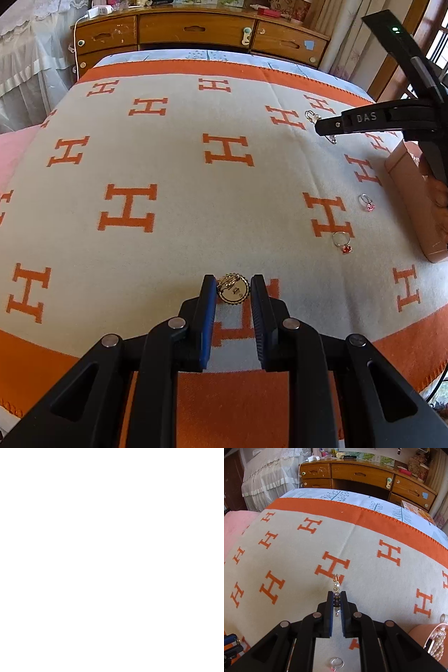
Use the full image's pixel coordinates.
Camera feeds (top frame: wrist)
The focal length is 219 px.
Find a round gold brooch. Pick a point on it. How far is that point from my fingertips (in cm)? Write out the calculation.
Where the fingertips would meet: pixel (229, 284), depth ≈ 13.1 cm
Round gold brooch: pixel (232, 288), depth ≈ 12.3 cm
Ahead = object depth - fingertip depth = 12.3 - 13.1 = -0.8 cm
Right of the fingertips ≈ 0.2 cm
Down from the fingertips ≈ 0.1 cm
Total distance = √(ahead² + right² + down²) = √((-0.8)² + 0.2² + 0.1²) = 0.8 cm
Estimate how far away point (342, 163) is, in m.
0.227
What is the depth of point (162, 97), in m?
0.237
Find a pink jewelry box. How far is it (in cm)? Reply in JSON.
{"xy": [408, 199], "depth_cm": 21.2}
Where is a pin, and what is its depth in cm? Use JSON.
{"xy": [310, 115], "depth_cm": 26.8}
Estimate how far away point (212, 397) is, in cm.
10.6
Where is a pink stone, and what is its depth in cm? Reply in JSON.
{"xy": [367, 202], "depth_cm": 20.5}
